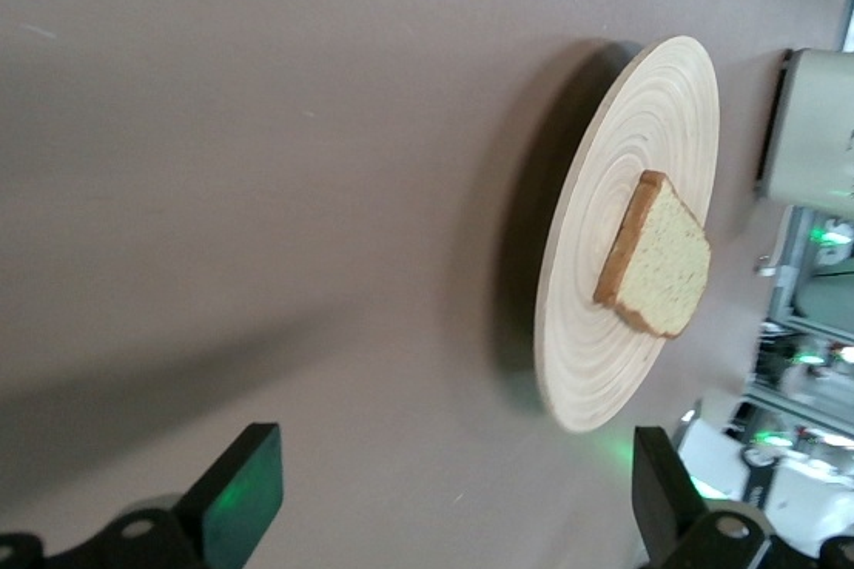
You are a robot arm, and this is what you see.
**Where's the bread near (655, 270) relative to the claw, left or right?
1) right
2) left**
1

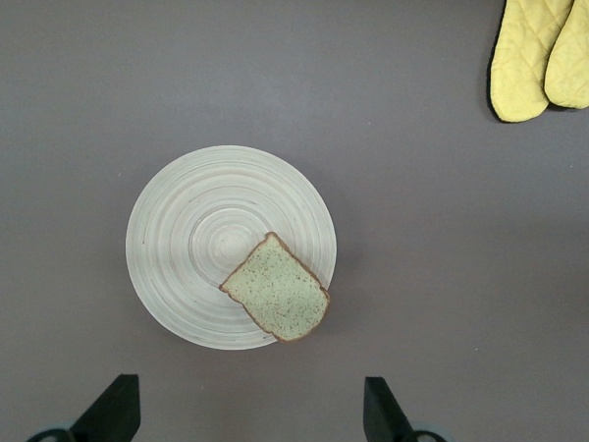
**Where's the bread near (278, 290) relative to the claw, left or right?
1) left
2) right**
2

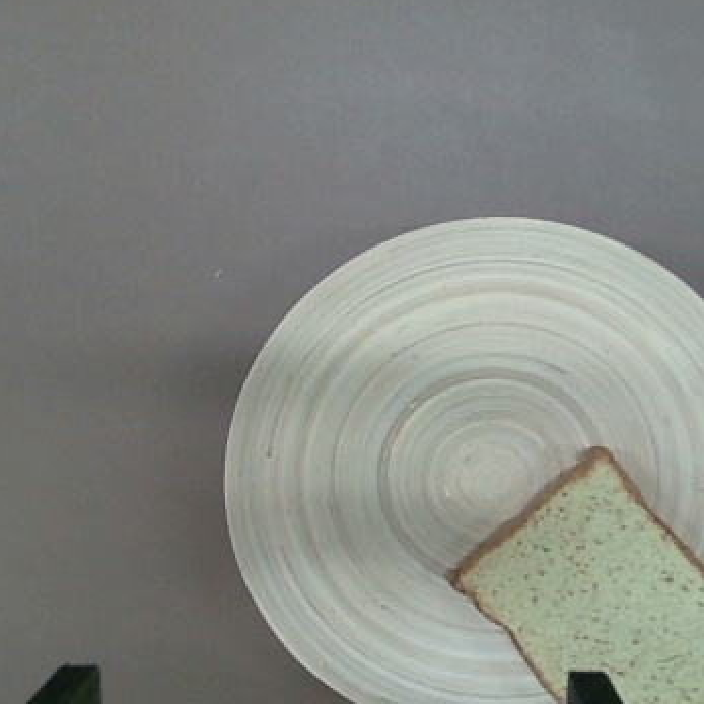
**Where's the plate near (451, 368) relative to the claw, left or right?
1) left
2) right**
2

